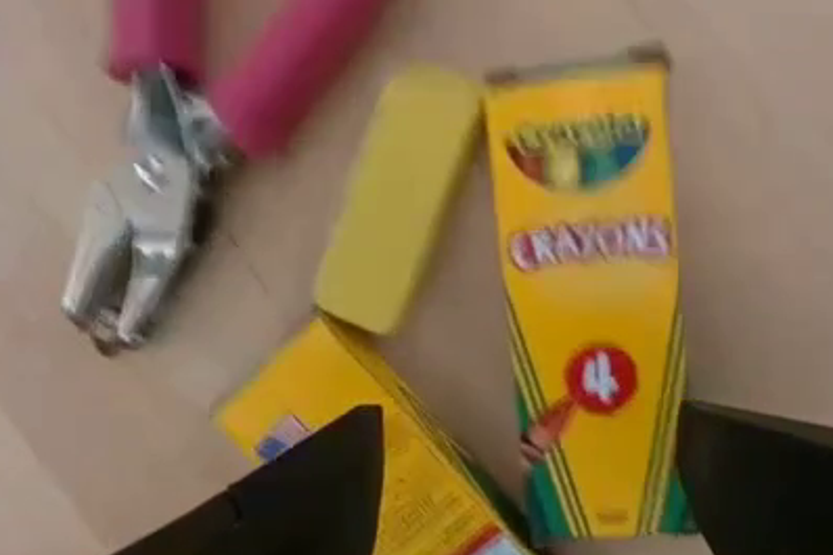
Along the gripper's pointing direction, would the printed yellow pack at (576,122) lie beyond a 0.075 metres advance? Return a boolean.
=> false
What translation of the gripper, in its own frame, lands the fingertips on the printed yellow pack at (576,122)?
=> right 0.009 metres, then up 0.045 metres, then forward 0.043 metres
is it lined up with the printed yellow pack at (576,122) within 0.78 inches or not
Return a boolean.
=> false
